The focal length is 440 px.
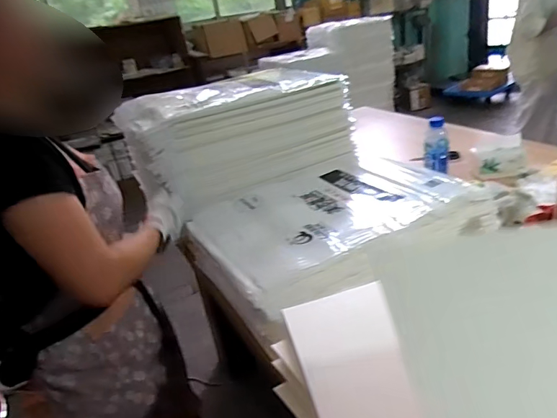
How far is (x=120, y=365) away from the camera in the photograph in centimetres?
84.7

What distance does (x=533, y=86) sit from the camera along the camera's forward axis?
248.3 centimetres

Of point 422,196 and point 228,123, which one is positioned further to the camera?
point 228,123

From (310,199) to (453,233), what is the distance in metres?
0.356

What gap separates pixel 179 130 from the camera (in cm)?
112.2

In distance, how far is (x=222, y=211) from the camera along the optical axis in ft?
3.757

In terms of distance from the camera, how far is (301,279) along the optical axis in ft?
2.704

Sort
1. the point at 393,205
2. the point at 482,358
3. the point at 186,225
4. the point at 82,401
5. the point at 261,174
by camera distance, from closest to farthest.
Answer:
the point at 482,358 → the point at 82,401 → the point at 393,205 → the point at 186,225 → the point at 261,174

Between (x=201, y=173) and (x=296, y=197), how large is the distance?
27.2cm

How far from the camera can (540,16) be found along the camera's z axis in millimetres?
2269

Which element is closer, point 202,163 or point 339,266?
point 339,266

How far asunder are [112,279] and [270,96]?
0.708m

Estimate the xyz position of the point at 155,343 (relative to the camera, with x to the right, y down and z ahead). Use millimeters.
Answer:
(-262, 287, 952)

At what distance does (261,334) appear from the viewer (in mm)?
840

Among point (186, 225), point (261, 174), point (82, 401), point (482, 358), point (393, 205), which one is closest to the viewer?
point (482, 358)

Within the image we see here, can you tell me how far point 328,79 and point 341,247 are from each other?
1.992ft

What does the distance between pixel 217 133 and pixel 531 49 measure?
205.6 cm

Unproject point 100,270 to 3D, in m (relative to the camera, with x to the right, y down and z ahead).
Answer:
(-0.274, 0.095, 0.696)

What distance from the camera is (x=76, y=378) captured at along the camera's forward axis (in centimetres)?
81.4

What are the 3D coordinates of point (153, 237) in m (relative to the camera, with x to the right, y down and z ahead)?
(-0.232, 0.053, 0.833)

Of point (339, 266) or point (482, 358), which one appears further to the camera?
point (339, 266)

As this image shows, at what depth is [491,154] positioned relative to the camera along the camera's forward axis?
1.252m

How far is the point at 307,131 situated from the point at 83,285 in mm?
834
